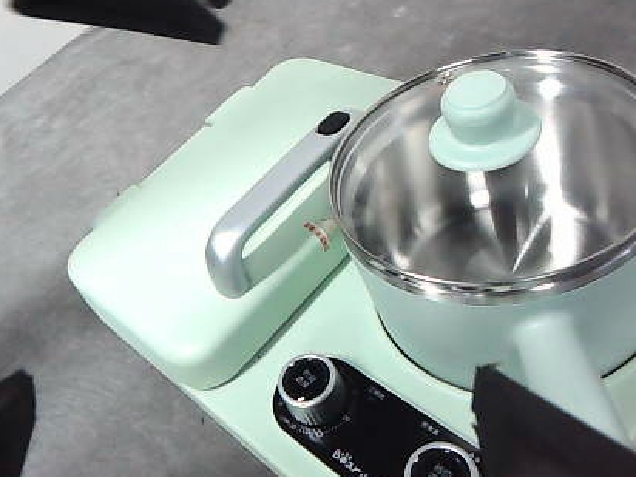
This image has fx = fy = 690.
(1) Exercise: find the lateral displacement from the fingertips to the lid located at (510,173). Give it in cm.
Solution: Right: 11.8 cm.
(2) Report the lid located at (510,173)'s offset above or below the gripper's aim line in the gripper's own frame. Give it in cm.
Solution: Down: 2.2 cm.
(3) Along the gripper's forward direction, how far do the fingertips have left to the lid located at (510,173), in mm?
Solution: About 203 mm.
